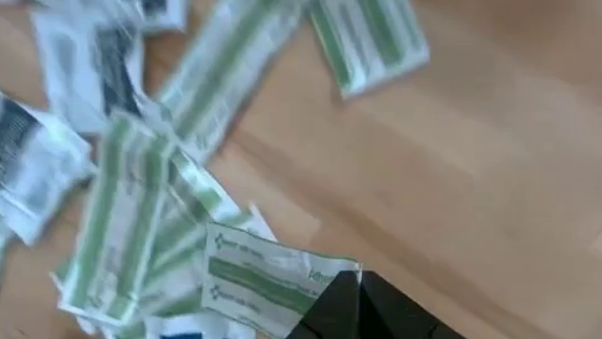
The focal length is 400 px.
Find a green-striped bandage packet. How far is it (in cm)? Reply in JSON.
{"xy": [375, 46], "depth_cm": 14.7}
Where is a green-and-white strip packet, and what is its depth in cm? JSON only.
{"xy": [105, 281], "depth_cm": 16.9}
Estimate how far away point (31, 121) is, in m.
0.168
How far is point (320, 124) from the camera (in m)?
0.154
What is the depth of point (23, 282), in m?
0.178
